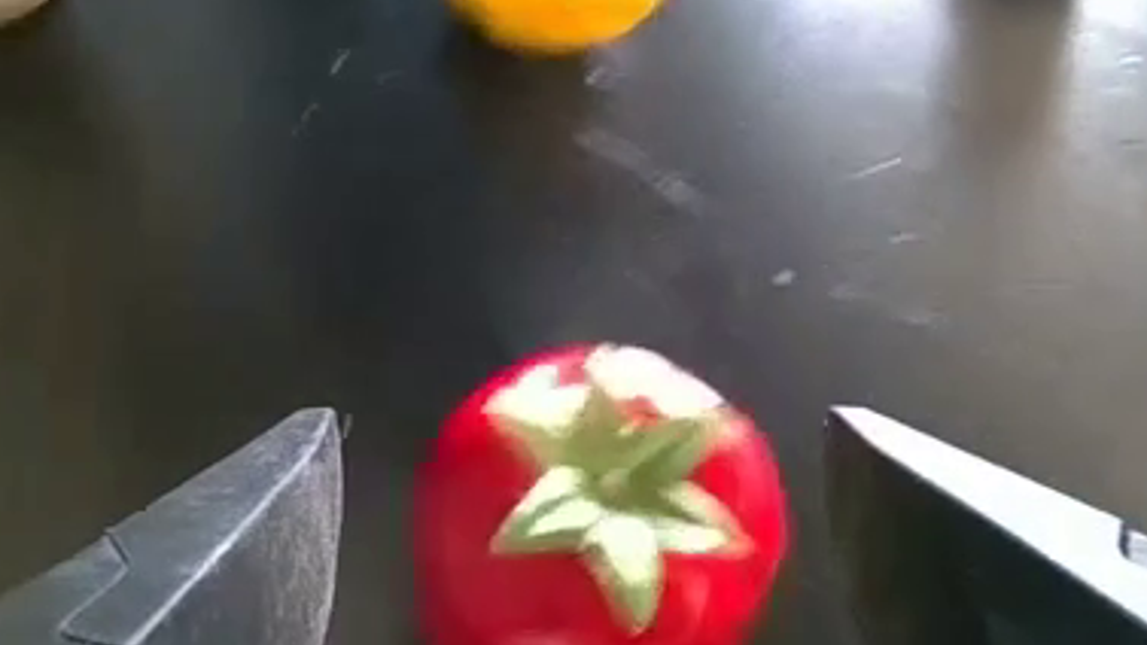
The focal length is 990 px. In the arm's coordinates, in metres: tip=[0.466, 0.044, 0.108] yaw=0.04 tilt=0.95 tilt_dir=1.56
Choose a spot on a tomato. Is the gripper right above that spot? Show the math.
Tomato: pixel (600, 530)
Spot straight below the gripper: (550, 590)
Error right in the image: about 0.008 m
Error up in the image: about 0.009 m
Image right, in the arm's axes = (cos(yaw), sin(yaw)) = (cos(0.04), sin(0.04)) = (0.999, 0.040)
Image up, in the arm's axes = (-sin(yaw), cos(yaw)) = (-0.040, 0.999)
Move = error right * image right + error up * image up = 0.008 * (0.999, 0.040) + 0.009 * (-0.040, 0.999) = (0.008, 0.009) m
Goal = tip + move = (0.466, 0.044) + (0.008, 0.009) = (0.474, 0.053) m
Length of the move = sqrt(0.008^2 + 0.009^2) = 0.012 m
Lined up (within 0.02 m)? 0.012 < 0.02, so yes
